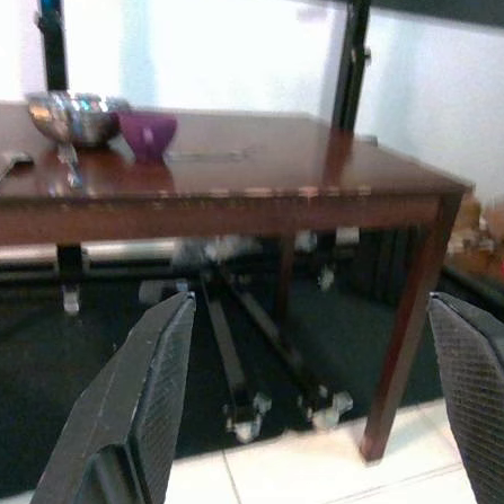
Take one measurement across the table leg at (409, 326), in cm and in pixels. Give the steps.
Real size ~ 4.6 cm
Endpoints: (394, 322), (420, 330)
Size in pixels = sqrt((420 - 394)**2 + (330 - 322)**2) = 27 px
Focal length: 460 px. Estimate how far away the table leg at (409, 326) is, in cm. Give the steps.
Distance = focal length * real size / size in pixels = 460 * 4.6 / 27 = 78.4 cm
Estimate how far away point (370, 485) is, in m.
0.947
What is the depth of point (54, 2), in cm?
96.0
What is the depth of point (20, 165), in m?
0.585
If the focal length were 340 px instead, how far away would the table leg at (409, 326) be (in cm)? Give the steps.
Distance = focal length * real size / size in pixels = 340 * 4.6 / 27 = 57.9 cm
